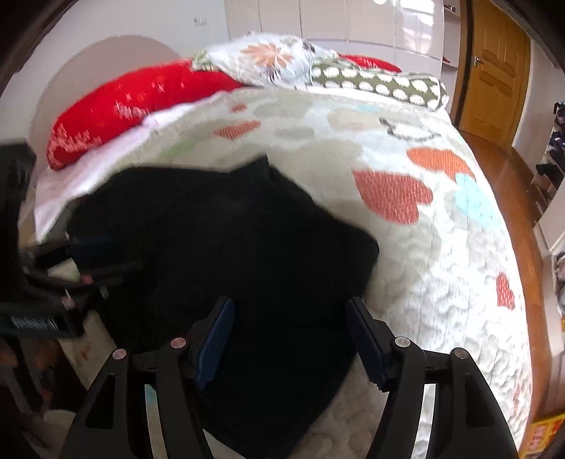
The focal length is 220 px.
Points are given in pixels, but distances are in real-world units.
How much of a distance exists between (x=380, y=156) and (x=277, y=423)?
0.296 m

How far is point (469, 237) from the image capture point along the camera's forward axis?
168mm

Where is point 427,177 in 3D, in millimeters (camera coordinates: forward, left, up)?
(218, -170, 81)

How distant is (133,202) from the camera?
210 millimetres

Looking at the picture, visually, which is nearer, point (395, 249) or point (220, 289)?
point (220, 289)

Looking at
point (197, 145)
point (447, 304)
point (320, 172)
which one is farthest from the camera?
point (197, 145)

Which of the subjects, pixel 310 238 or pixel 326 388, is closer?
pixel 326 388

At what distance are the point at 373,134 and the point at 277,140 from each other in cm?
15.4

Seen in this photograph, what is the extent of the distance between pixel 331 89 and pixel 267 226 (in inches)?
23.20

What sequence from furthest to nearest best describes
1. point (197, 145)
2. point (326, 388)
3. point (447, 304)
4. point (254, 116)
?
point (254, 116), point (197, 145), point (447, 304), point (326, 388)

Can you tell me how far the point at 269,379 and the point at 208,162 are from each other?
0.938 ft

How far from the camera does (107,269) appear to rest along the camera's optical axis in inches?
3.90

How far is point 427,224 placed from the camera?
0.595 ft

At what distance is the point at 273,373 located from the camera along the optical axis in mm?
108

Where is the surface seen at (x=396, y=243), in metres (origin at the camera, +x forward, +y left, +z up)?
(0.171, -0.093, 0.000)

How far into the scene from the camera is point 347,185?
22.2 cm

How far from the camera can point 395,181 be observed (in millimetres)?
218

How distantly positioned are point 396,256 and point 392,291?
0.033m

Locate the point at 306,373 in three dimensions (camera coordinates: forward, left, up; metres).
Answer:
(0.108, -0.010, -0.074)

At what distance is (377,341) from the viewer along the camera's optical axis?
0.076 m

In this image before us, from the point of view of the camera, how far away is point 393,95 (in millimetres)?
450

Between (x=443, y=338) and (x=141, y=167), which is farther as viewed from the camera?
(x=141, y=167)

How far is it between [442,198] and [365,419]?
0.228m
